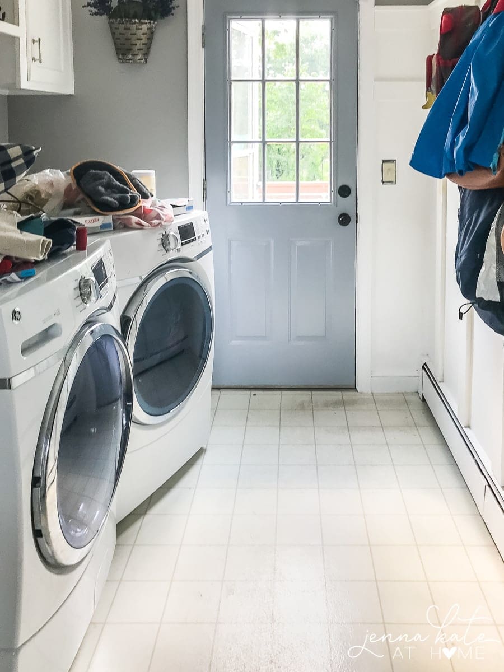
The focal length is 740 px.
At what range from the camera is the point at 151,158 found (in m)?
3.52

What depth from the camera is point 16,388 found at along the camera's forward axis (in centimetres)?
122

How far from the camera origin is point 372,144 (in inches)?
136

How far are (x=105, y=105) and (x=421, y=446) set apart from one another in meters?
2.12

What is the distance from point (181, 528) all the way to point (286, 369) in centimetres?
147

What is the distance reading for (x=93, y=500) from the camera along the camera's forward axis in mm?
1710

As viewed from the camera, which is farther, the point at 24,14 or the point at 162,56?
the point at 162,56

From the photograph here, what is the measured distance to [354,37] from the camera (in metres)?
3.39

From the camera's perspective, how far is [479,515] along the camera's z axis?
2398 millimetres

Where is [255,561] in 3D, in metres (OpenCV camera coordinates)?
(0.01, 0.67, 2.17)

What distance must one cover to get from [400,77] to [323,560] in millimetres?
2274

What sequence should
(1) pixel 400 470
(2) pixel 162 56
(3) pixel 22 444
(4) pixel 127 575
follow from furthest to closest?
1. (2) pixel 162 56
2. (1) pixel 400 470
3. (4) pixel 127 575
4. (3) pixel 22 444

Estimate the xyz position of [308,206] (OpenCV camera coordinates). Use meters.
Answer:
(0.27, -0.62, 3.54)

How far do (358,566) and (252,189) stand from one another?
6.58ft

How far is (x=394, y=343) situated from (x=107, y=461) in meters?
2.14

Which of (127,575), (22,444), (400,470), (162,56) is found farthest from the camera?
(162,56)

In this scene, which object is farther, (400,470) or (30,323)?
(400,470)

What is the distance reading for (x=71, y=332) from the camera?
1.46 m

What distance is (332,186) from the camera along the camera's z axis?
3521 mm

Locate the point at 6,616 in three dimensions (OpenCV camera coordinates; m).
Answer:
(-0.43, 0.49, 1.29)

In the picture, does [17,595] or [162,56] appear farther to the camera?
[162,56]

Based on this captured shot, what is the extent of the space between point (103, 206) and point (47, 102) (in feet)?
4.97

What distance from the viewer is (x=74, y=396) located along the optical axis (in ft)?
5.16
